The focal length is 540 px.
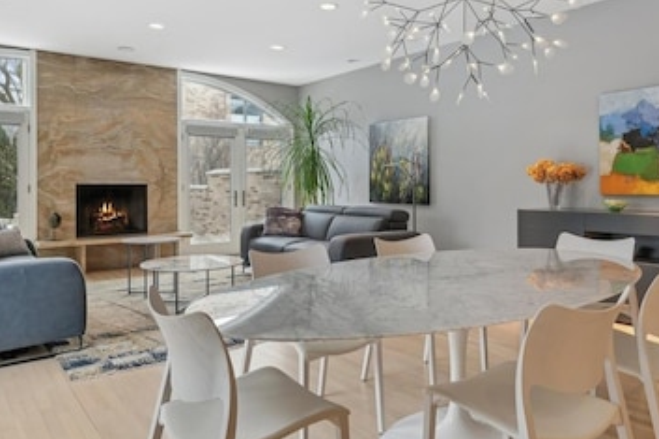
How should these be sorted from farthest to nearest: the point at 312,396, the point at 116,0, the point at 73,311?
the point at 116,0
the point at 73,311
the point at 312,396

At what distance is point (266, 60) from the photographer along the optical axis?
674 cm

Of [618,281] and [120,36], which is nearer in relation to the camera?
[618,281]

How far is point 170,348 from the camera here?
149 centimetres

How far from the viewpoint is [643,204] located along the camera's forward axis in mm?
4319

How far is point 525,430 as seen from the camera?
1.42 metres

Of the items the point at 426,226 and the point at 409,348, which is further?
the point at 426,226

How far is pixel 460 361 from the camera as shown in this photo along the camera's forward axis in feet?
7.70

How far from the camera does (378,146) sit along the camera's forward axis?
679 cm

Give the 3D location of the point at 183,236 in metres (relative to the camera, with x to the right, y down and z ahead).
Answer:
(-1.68, 0.18, 6.37)

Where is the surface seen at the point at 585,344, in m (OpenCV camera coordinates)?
(0.68, 0.33, 1.46)

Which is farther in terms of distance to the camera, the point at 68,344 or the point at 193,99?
the point at 193,99

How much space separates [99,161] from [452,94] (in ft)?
14.4

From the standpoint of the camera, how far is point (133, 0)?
4.56 m

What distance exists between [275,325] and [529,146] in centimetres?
425

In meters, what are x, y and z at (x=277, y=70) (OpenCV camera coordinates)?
(-0.70, -2.04, 7.28)

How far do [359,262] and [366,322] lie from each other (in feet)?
3.55

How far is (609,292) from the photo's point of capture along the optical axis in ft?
6.05

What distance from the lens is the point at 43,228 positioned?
6486mm

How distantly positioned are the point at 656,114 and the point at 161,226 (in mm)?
5809

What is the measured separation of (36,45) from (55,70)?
39 cm

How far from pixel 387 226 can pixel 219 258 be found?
72.3 inches

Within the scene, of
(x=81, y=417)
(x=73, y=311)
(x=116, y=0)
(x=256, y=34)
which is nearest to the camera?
(x=81, y=417)
